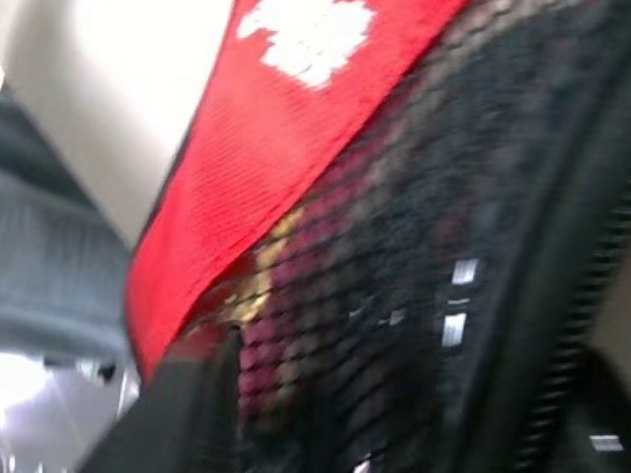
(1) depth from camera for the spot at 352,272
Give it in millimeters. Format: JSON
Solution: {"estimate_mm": 98}
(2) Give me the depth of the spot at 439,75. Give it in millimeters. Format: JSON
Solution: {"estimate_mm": 103}
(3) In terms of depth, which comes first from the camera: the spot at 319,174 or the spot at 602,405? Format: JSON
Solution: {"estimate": "spot at 602,405"}
